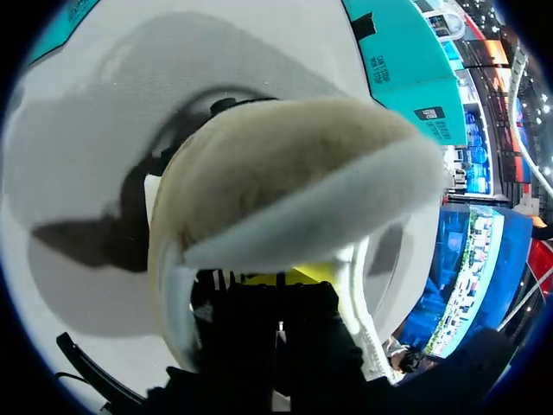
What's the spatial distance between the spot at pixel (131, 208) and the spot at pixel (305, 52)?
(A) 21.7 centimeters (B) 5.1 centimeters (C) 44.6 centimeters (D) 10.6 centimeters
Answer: (A)
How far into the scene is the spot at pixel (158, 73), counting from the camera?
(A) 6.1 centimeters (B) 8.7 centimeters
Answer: (B)
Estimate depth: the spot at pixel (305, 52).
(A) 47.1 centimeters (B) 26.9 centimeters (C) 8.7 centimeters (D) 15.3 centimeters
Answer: (D)
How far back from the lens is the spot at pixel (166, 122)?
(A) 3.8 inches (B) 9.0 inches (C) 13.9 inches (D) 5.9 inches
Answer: (A)
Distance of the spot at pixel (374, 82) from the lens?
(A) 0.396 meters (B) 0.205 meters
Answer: (B)
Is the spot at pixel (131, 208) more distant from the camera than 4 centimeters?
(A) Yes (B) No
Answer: (A)
